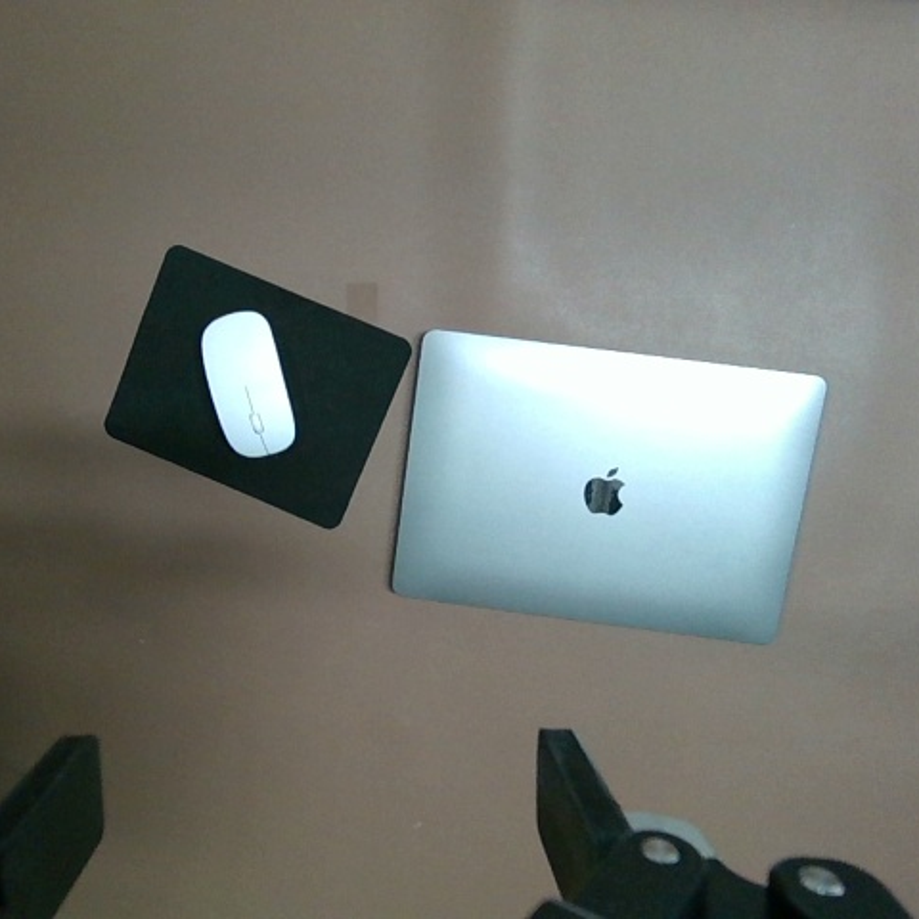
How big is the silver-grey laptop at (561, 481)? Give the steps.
True size ≈ 30.0 cm
Endpoints: (409, 462), (800, 511)
Size in pixels = √((800 − 409)² + (511 − 462)²) = 394 px
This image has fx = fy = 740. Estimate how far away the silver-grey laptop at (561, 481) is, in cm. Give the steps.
Depth = focal length × true size ÷ size in pixels = 740 × 30.0 ÷ 394 = 56.3 cm
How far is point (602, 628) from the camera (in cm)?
59.2
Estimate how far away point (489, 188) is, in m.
0.55
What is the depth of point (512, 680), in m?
0.60
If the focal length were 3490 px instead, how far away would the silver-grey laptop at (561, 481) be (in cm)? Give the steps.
Depth = focal length × true size ÷ size in pixels = 3490 × 30.0 ÷ 394 = 265.7 cm
